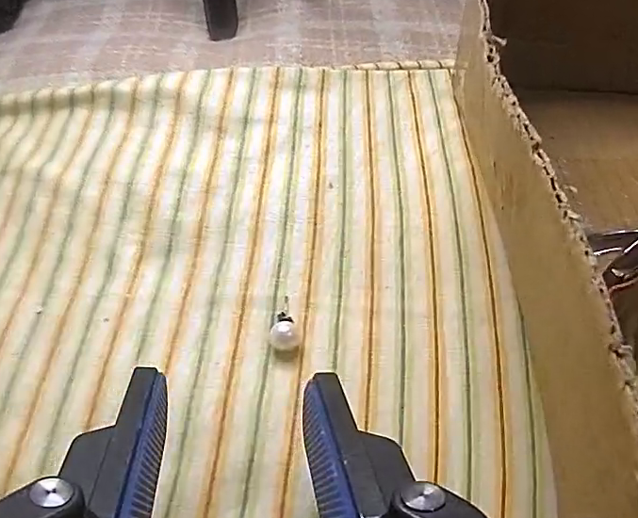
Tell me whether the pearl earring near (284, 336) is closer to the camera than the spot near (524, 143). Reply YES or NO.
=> NO.
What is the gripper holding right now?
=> Nothing
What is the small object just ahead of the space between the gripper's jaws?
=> A pearl earring
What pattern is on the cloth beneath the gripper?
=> Green and orange stripes
